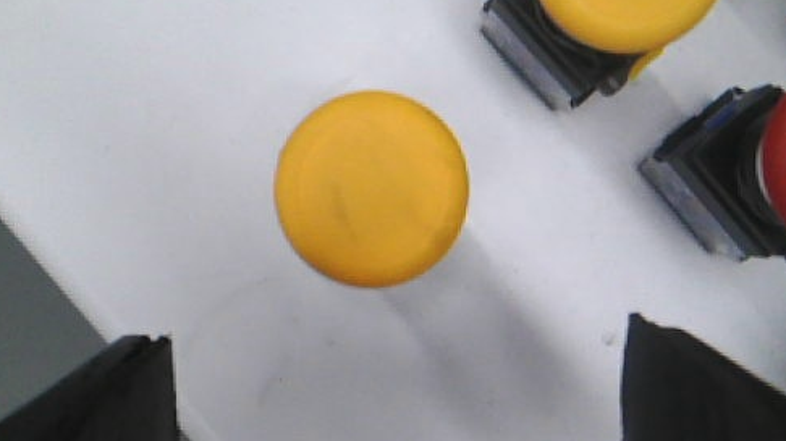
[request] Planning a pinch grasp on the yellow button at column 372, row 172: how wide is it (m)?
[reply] 0.038 metres.
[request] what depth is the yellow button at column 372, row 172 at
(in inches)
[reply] 6.0 inches.
